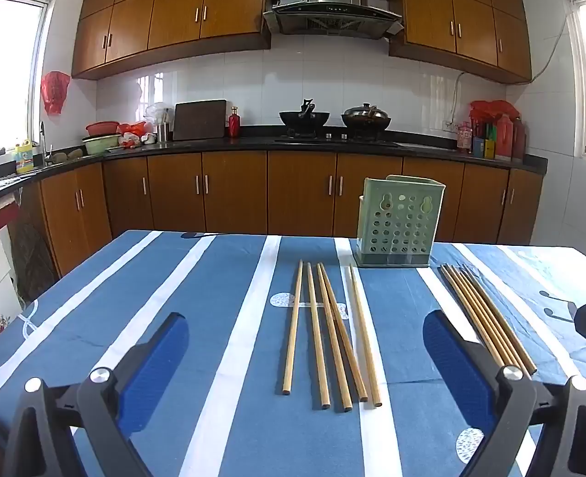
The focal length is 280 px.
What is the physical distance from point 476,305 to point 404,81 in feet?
6.711

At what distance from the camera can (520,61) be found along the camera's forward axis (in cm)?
128.2

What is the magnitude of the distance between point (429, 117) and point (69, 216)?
259.3 centimetres

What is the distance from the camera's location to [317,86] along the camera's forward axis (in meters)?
1.861

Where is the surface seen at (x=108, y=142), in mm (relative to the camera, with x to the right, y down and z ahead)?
(-1474, -753, 1794)

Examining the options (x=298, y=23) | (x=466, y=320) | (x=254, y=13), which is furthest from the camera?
(x=298, y=23)

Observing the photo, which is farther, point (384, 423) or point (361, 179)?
point (361, 179)

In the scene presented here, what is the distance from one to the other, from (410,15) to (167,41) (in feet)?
5.342

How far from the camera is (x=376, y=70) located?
1.782 meters

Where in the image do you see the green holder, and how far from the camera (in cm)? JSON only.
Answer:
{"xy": [396, 222], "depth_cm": 42.4}

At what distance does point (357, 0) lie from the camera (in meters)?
1.336

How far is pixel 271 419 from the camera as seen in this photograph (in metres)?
0.198

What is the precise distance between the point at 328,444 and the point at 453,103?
2.405 metres

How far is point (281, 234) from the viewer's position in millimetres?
1678

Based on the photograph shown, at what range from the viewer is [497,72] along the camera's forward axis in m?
1.458

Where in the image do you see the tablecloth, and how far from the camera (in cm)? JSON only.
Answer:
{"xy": [226, 443], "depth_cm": 17.3}

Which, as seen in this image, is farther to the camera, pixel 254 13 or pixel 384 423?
pixel 254 13

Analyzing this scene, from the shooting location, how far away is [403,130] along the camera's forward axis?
6.335 feet

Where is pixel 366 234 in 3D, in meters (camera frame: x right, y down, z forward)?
(0.116, -0.007, 0.436)
